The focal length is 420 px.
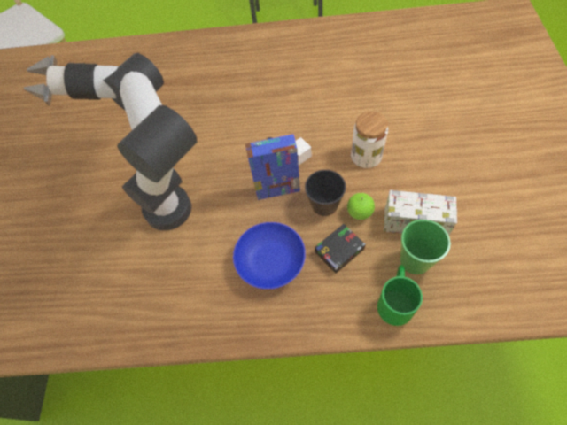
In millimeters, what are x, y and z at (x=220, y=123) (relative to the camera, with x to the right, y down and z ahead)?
(-168, -236, 1119)

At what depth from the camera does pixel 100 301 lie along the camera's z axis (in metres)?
0.898

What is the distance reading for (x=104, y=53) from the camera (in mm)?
1292

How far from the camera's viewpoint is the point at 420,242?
882mm

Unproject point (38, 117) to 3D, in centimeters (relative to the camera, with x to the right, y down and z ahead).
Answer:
(-68.5, -26.6, 117.9)

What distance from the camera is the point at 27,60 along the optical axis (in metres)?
1.302

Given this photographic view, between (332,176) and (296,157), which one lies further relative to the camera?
(332,176)

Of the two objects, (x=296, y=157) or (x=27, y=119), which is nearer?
(x=296, y=157)

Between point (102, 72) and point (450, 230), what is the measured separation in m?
0.783

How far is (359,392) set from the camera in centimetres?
161.3

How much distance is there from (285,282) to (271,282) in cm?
3.5

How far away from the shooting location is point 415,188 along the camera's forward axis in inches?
38.54

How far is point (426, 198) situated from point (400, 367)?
100.8 cm

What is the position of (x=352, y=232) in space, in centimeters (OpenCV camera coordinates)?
(14.7, 4.3, 90.3)

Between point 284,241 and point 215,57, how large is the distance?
0.648 metres

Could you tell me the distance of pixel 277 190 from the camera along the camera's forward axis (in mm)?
974

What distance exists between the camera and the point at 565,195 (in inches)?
37.07

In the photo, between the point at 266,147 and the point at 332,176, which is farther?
the point at 332,176

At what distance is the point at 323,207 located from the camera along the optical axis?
0.908 m

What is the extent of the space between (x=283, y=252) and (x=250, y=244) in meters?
0.076

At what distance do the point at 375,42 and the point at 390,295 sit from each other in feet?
2.499
